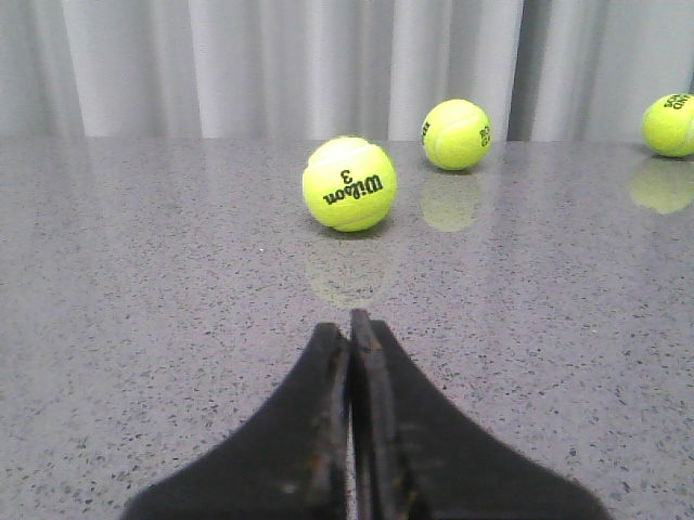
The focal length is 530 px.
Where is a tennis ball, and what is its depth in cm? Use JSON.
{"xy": [457, 134], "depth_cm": 46.6}
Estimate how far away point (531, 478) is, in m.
0.061
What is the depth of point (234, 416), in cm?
21.3
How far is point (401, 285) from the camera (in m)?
0.312
